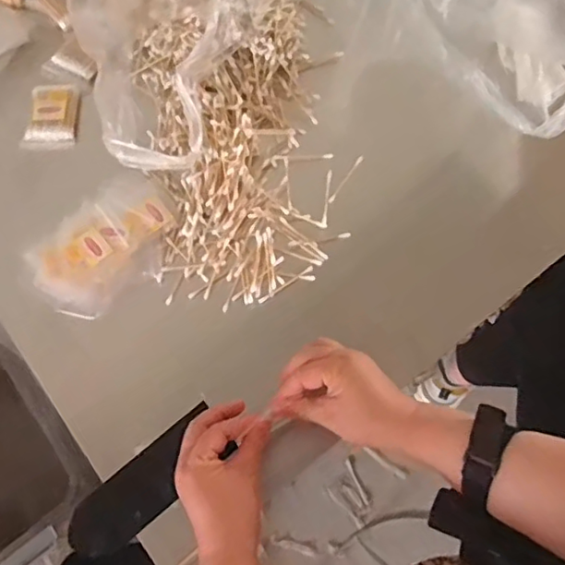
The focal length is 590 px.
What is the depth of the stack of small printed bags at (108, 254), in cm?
65.5
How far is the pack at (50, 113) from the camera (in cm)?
72.0
